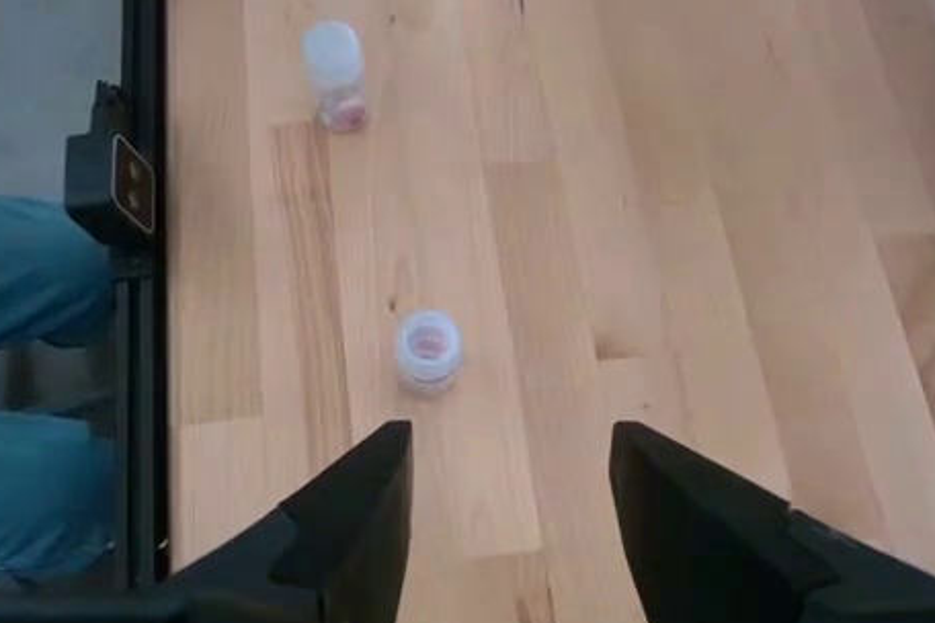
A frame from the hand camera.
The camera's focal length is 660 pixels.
1. Does the direction the gripper faces take it within 2 in of the white bottle at (333,50)?
(a) No
(b) Yes
a
2. How far forward must the end effector still travel before its fingertips draw even with the white bottle at (333,50)?
(a) 11.6 in
(b) 7.2 in
a
